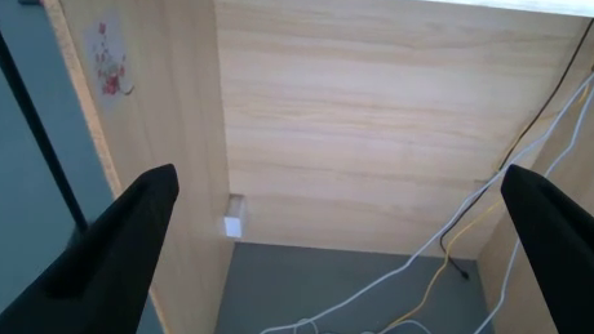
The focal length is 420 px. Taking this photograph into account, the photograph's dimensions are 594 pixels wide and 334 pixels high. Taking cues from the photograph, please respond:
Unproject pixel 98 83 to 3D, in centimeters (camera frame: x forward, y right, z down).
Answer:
(36.4, -16.3, -6.8)

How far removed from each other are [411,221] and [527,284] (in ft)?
1.109

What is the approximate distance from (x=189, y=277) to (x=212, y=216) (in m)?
0.198

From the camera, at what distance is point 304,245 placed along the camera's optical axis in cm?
132.3

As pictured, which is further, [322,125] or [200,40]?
[322,125]

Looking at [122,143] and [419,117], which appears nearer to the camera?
[122,143]

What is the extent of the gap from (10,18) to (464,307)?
6.255 ft

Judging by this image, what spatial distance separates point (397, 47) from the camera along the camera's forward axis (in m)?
0.879

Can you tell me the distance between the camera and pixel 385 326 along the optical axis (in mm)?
1156

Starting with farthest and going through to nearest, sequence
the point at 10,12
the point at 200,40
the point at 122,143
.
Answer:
1. the point at 10,12
2. the point at 200,40
3. the point at 122,143

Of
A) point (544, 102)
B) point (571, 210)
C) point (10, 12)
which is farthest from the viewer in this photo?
point (10, 12)

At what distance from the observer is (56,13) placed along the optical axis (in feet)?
1.024

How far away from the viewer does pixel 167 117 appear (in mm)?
568

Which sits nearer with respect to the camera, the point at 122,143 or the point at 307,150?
the point at 122,143

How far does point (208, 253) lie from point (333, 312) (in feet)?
1.414

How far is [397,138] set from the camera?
1.031 m

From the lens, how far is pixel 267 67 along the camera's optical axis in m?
0.924

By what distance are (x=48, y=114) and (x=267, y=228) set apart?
2.745 feet

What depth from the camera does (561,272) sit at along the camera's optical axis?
9.5 cm

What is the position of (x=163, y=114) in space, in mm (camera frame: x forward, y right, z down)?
(553, -168, -65)

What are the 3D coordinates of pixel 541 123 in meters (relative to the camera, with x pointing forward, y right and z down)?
(0.969, 0.558, -0.099)

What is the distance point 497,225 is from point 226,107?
2.675 ft

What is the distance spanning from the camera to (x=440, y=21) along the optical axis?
33.10 inches
